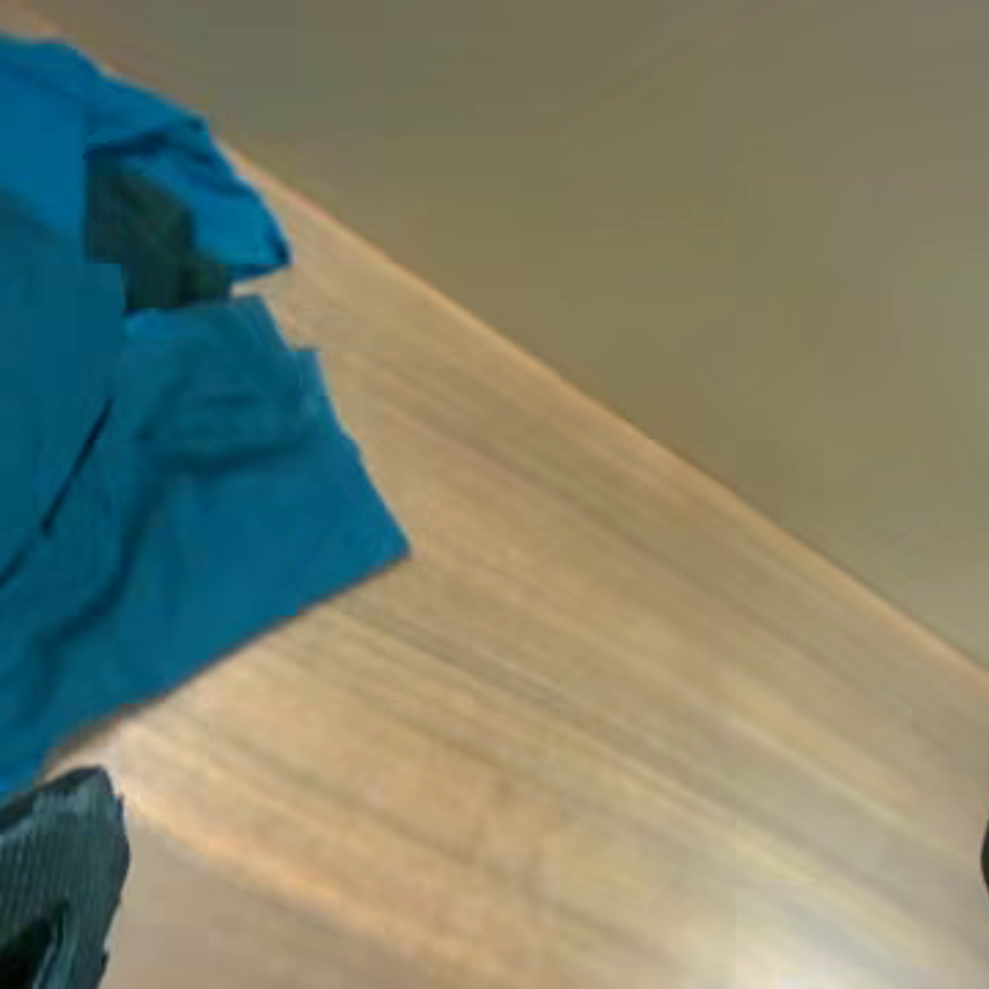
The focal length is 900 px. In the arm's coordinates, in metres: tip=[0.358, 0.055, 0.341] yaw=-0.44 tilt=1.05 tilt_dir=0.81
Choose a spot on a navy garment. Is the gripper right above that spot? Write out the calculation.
Navy garment: at (26, 493)
Spot straight below the gripper: (135, 942)
Offset right in the image ≈ -0.088 m
Offset up in the image ≈ 0.171 m
Image right, in the arm's axes = (cos(yaw), sin(yaw)) = (cos(-0.44), sin(-0.44)) = (0.905, -0.426)
Image up, in the arm's axes = (-sin(yaw), cos(yaw)) = (0.426, 0.905)
Move = offset right × image right + offset up × image up = -0.088 × (0.905, -0.426) + 0.171 × (0.426, 0.905) = (-0.007, 0.192) m
Goal = tip + move = (0.358, 0.055) + (-0.007, 0.192) = (0.351, 0.247) m
Length of the move = √((-0.007)² + 0.192²) = 0.192 m
Lined up (within 0.02 m)? 0.192 ≥ 0.02, so no
